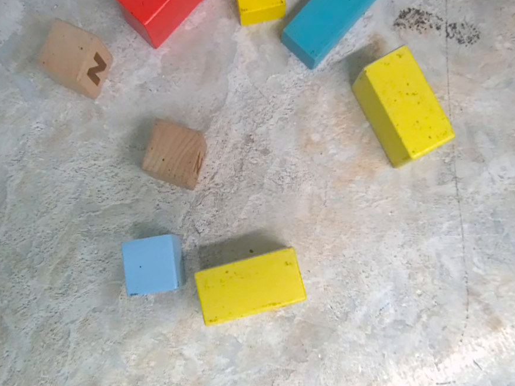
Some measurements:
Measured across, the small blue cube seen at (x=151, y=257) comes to 1.3 inches.
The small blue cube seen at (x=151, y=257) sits 8.8 inches from the camera.
